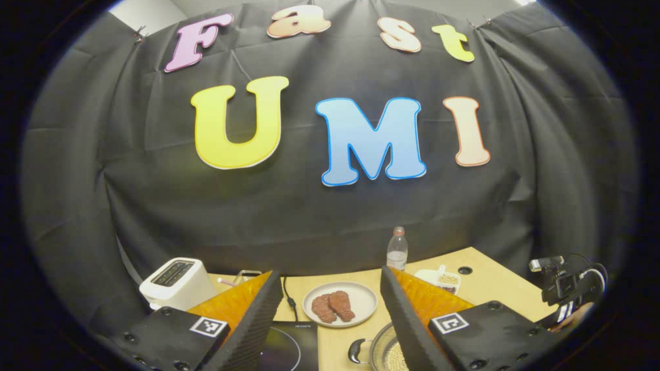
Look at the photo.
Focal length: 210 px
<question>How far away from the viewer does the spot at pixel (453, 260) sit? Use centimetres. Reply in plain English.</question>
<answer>I'd estimate 64.4 centimetres.</answer>
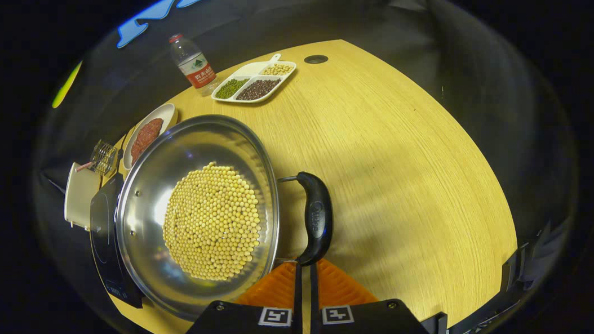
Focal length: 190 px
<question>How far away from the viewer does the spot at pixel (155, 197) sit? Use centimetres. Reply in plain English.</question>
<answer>I'd estimate 22.8 centimetres.</answer>
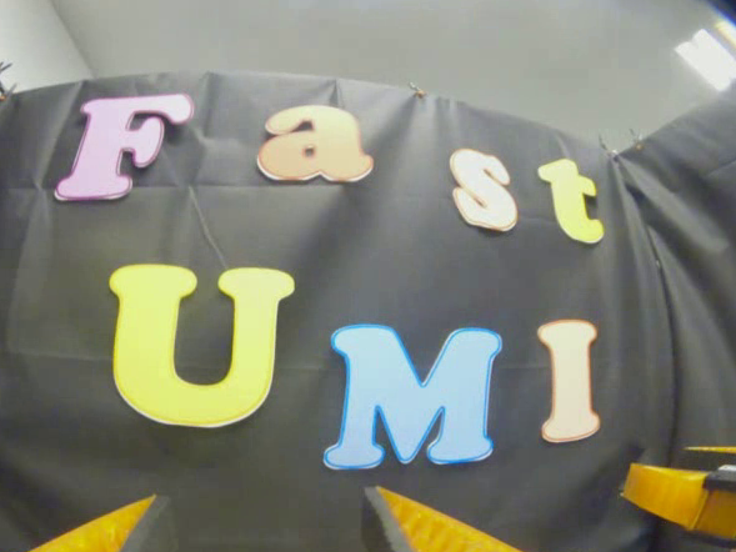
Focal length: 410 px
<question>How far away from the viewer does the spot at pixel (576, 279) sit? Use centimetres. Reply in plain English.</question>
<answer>I'd estimate 99.8 centimetres.</answer>
